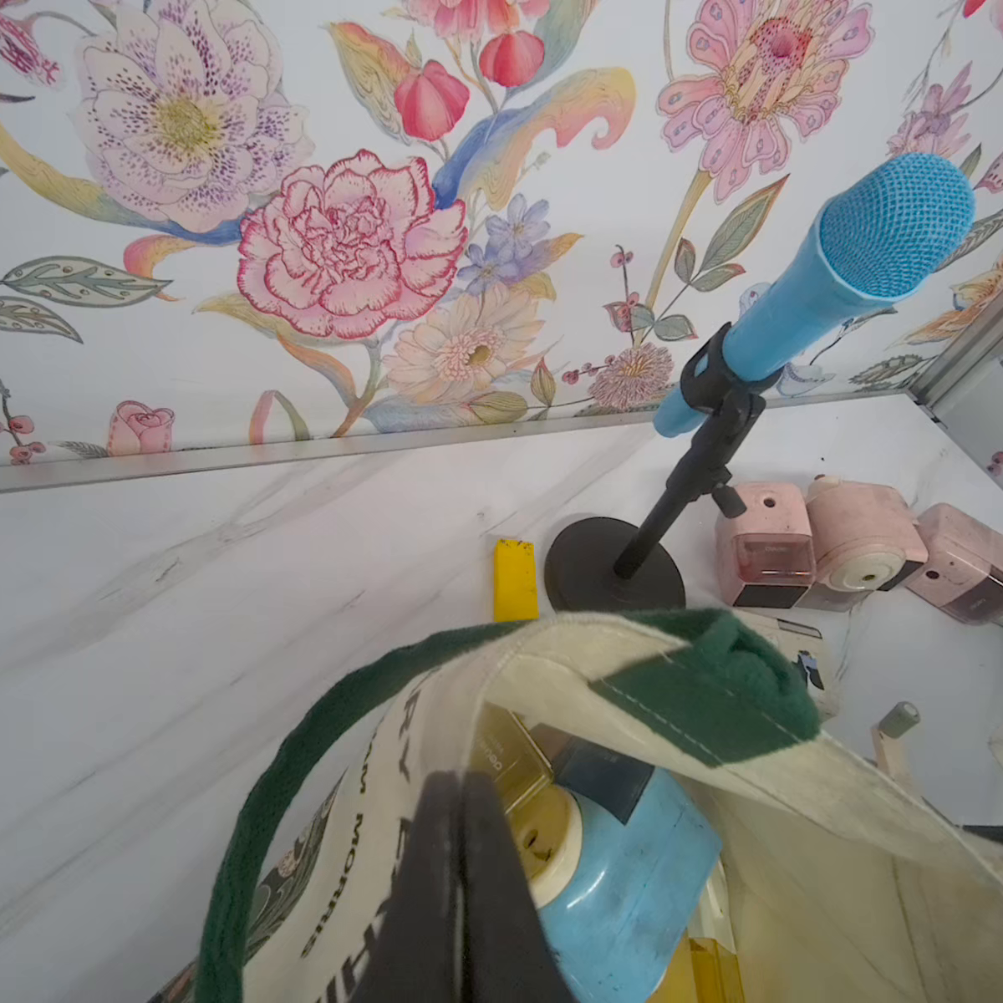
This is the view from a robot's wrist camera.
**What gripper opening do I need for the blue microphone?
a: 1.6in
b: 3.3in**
a

